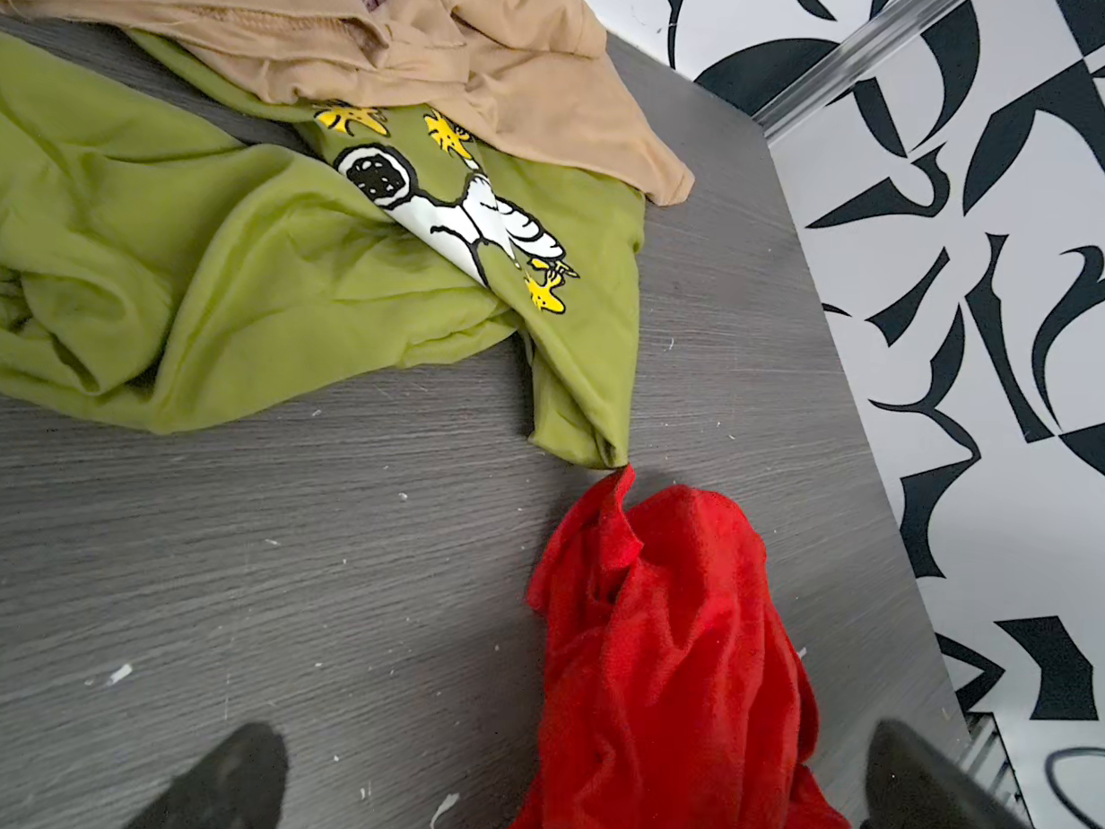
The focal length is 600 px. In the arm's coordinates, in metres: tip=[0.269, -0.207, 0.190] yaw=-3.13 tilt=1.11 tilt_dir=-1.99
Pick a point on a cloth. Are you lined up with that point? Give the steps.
Cloth: pixel (170, 274)
Where the gripper would land if lowered straight down: (240, 763)
Offset right in the picture ≈ -0.067 m
Offset up in the picture ≈ 0.152 m
Picture right, in the arm's axes = (cos(yaw), sin(yaw)) = (cos(-3.13), sin(-3.13)) = (-1.000, -0.012)
Picture up, in the arm's axes = (-sin(yaw), cos(yaw)) = (0.012, -1.000)
Move = offset right · picture right + offset up · picture up = -0.067 · (-1.000, -0.012) + 0.152 · (0.012, -1.000) = (0.069, -0.151) m
Goal = tip + move = (0.269, -0.207) + (0.069, -0.151) = (0.338, -0.358) m
Distance to move = √(0.069² + (-0.151)²) = 0.166 m
Lined up (within 0.02 m)? 0.166 ≥ 0.02, so no
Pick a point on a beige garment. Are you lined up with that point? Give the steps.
Beige garment: pixel (439, 61)
Where the gripper would land if lowered straight down: (240, 763)
Offset right in the picture ≈ 0.008 m
Offset up in the picture ≈ 0.295 m
Picture right, in the arm's axes = (cos(yaw), sin(yaw)) = (cos(-3.13), sin(-3.13)) = (-1.000, -0.012)
Picture up, in the arm's axes = (-sin(yaw), cos(yaw)) = (0.012, -1.000)
Move = offset right · picture right + offset up · picture up = 0.008 · (-1.000, -0.012) + 0.295 · (0.012, -1.000) = (-0.004, -0.295) m
Goal = tip + move = (0.269, -0.207) + (-0.004, -0.295) = (0.265, -0.502) m
Distance to move = √((-0.004)² + (-0.295)²) = 0.295 m
Lined up (within 0.02 m)? 0.295 ≥ 0.02, so no
